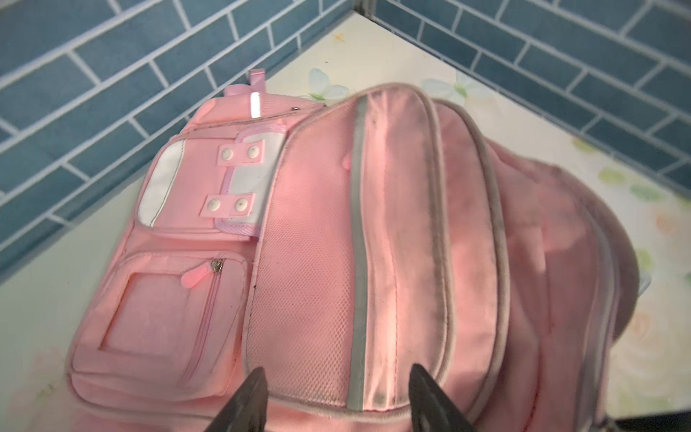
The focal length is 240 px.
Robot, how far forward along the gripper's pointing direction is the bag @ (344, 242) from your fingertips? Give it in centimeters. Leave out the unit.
11.8
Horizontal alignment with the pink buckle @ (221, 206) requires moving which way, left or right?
left
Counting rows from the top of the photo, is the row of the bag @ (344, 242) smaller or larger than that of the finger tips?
smaller
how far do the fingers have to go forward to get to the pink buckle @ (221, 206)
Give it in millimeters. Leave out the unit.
200
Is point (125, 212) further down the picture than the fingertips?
no
